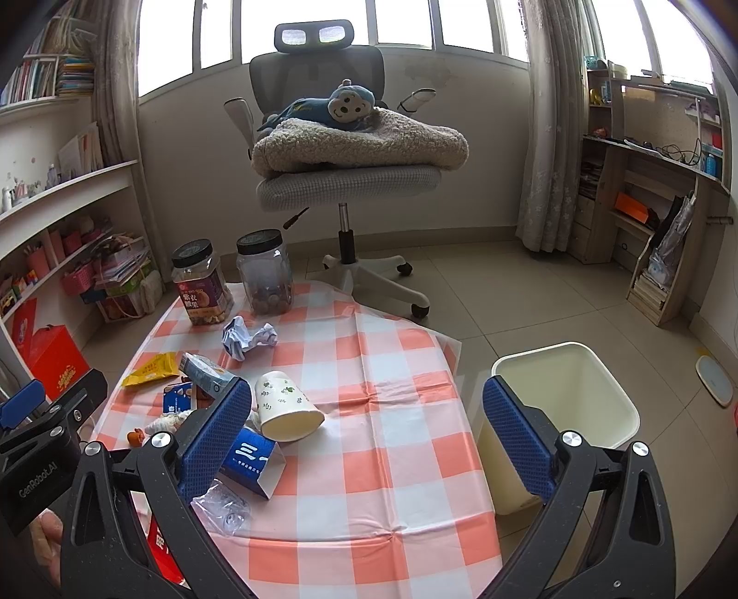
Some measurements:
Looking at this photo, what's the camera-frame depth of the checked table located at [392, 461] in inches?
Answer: 11.8 inches
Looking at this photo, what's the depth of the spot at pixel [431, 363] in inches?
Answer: 17.2 inches
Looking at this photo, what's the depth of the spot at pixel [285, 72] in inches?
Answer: 31.3 inches
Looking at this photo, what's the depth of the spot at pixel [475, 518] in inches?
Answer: 8.8 inches
